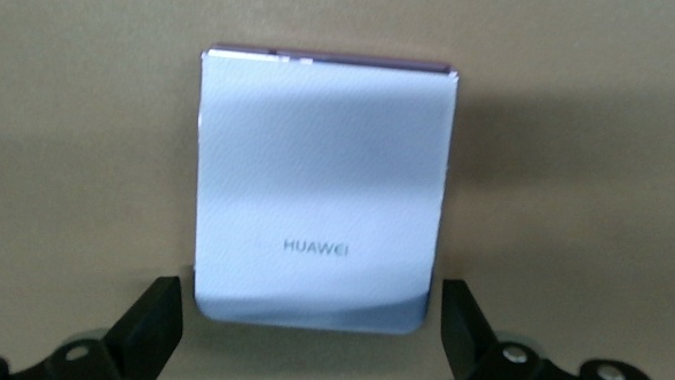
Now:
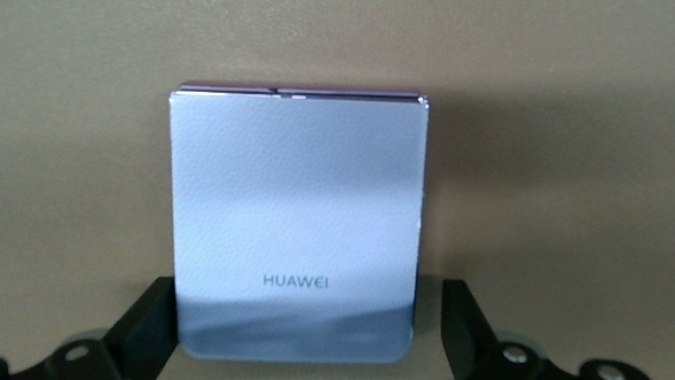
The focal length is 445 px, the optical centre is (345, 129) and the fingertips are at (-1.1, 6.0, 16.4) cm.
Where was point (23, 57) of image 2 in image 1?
[54, 22]
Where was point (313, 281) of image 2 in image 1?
[334, 248]
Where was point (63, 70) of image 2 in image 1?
[91, 36]
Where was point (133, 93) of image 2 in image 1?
[160, 59]
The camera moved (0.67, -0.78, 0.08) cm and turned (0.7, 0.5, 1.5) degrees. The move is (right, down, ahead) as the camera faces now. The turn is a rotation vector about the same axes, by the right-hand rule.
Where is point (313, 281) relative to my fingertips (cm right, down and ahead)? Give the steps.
In image 1: (334, 248)
Lens distortion: small
Without the rotation = (334, 248) rotated by (-0.7, -0.5, -1.5) degrees = (333, 254)
Disparity in y = 254 − 281 = -27 px
Pixels from centre = 254 − 129 = 125 px
Depth = (focal length × move down − pixels from centre × move ahead) / disparity = (445 × (-0.78) − 125 × 0.08) / (-27) = (-347.1 − 10) / (-27) = -357.1 / (-27) = 13.2 cm
Right of the camera = (x − centre x) × depth / focal length = (313 − 345) × 13.2 / 445 = -0.9 cm
Down from the camera = (y − centre y) × depth / focal length = (281 − 129) × 13.2 / 445 = 4.5 cm
From the fingertips = (right, down, depth) − fingertips = (-0.9, 4.5, 13.2) − (-1.1, 6.0, 16.4) = (0.2, -1.5, -3.2) cm
Between the fingers? maybe
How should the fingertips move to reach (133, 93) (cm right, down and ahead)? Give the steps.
In image 1: (160, 59)
Lens distortion: small
Without the rotation = (160, 59) rotated by (-0.7, -0.5, -1.5) degrees = (154, 69)
Disparity in y = 69 − 93 = -24 px
Pixels from centre = 69 − 129 = -60 px
Depth = (focal length × move down − pixels from centre × move ahead) / disparity = (445 × (-0.78) − (-60) × 0.08) / (-24) = (-347.1 − (-4.8)) / (-24) = -342.3 / (-24) = 14.3 cm
Right of the camera = (x − centre x) × depth / focal length = (133 − 345) × 14.3 / 445 = -6.8 cm
Down from the camera = (y − centre y) × depth / focal length = (93 − 129) × 14.3 / 445 = -1.2 cm
From the fingertips = (right, down, depth) − fingertips = (-6.8, -1.2, 14.3) − (-1.1, 6.0, 16.4) = (-5.7, -7.2, -2.1) cm
Between the fingers? no
